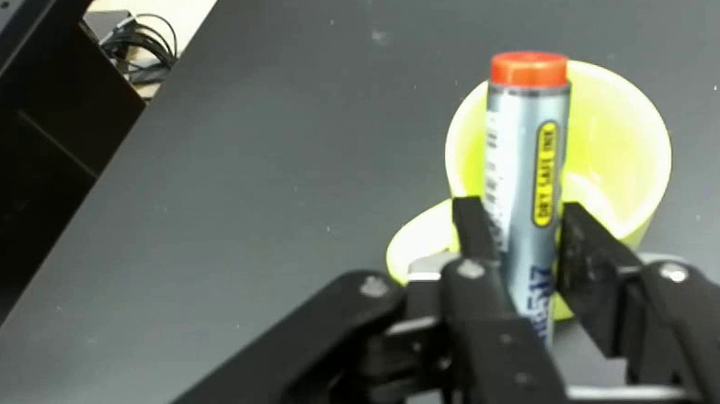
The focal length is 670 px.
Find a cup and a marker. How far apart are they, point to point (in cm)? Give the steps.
Cup: pixel (615, 175), depth: about 28.9 cm
Marker: pixel (530, 88), depth: about 14.3 cm
Difference in the image plane: about 6.7 cm
Depth difference = 28.9 - 14.3 = 14.6 cm
Straight-line distance = sqrt(difference in the image plane^2 + depth difference^2) = sqrt(6.7^2 + 14.6^2) = 16.1 cm
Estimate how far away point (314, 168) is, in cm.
38.4
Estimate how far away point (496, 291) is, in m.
0.120
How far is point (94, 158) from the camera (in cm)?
54.8
